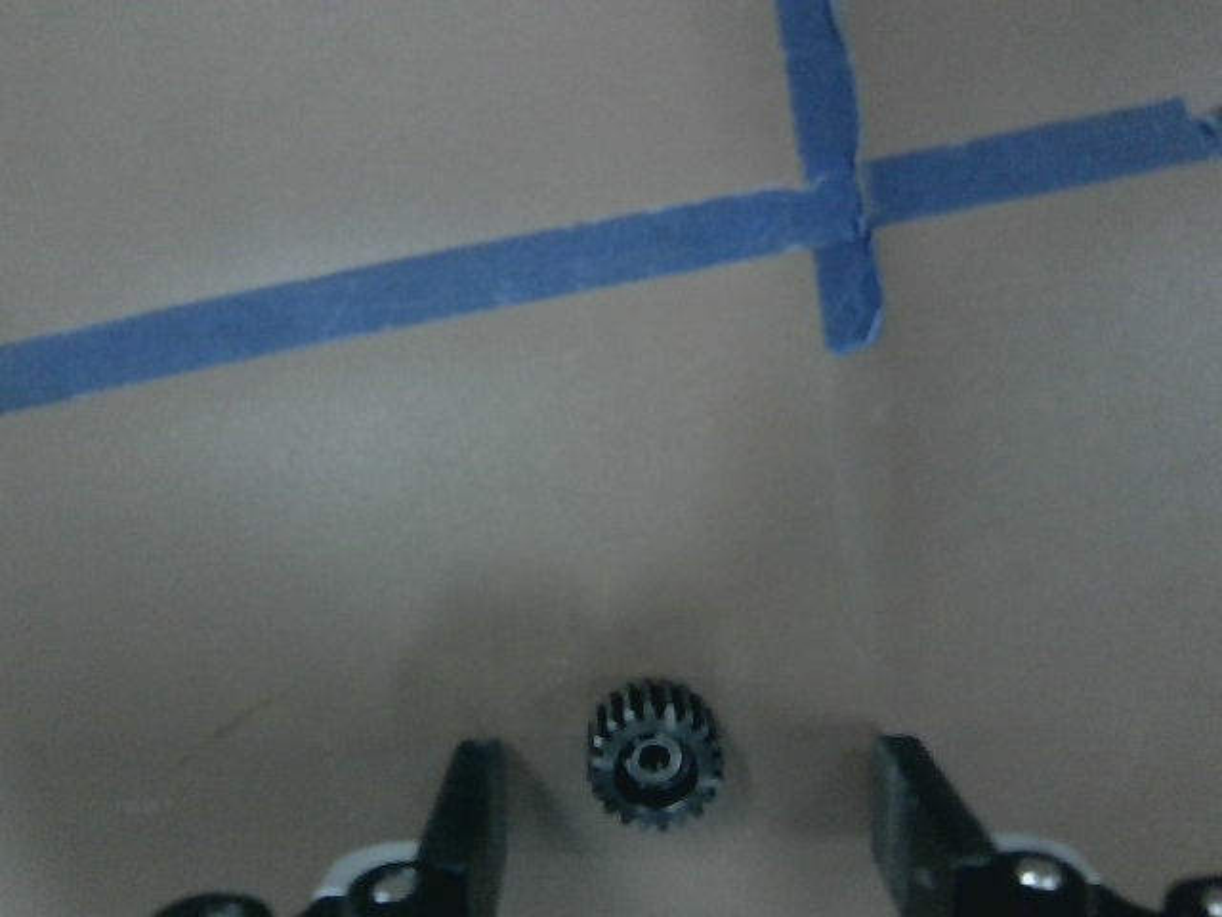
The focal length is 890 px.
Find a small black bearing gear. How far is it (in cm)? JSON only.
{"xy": [655, 753], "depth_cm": 14.6}
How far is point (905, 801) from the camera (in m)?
0.133
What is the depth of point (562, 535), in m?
0.144
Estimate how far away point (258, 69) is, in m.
0.130
